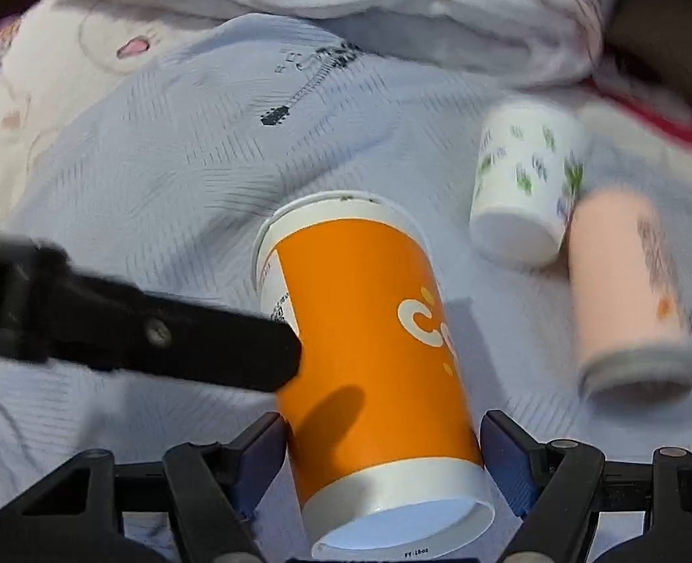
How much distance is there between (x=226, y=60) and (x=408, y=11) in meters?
0.16

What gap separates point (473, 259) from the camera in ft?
0.94

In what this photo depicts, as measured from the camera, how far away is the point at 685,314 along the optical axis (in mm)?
201

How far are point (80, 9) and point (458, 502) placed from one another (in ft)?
2.23

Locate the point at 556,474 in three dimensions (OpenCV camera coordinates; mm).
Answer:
(38, 35, 79)

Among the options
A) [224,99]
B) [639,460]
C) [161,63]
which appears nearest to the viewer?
[639,460]

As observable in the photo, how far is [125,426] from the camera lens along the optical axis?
0.25m

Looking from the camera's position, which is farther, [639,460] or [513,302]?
[513,302]

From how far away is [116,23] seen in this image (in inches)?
19.03

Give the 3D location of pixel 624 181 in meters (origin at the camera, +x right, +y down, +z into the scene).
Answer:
(0.197, -0.075, 0.307)

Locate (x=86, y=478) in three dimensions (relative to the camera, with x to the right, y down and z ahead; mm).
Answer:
(-50, 36, 79)

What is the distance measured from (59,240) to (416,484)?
31.2 cm

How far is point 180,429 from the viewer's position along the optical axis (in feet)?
0.81

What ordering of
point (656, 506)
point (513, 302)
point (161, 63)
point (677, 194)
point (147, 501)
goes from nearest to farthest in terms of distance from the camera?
point (656, 506) < point (147, 501) < point (513, 302) < point (677, 194) < point (161, 63)

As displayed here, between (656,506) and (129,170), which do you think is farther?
(129,170)

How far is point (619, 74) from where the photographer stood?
1.343 ft

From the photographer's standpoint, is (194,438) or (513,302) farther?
(513,302)

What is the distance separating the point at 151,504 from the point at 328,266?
3.23 inches

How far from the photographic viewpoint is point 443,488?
0.366ft

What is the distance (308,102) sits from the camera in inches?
14.51

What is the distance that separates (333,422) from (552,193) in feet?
0.62

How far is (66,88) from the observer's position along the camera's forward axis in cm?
42.8
